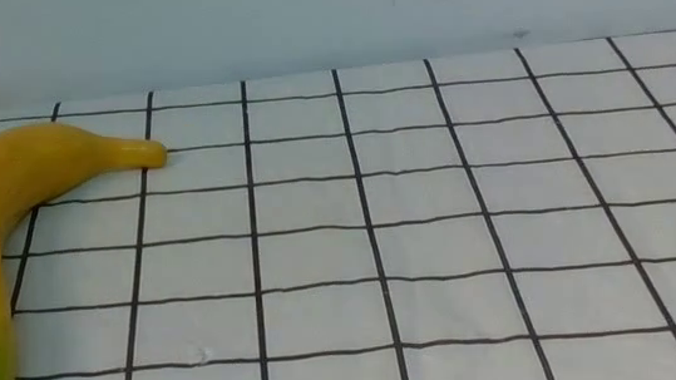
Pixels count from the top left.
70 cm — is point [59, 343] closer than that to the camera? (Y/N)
Y.
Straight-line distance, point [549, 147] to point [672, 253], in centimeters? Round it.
9 cm.
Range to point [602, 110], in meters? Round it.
0.54 m.
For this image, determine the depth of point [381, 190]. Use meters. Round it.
0.49 m.
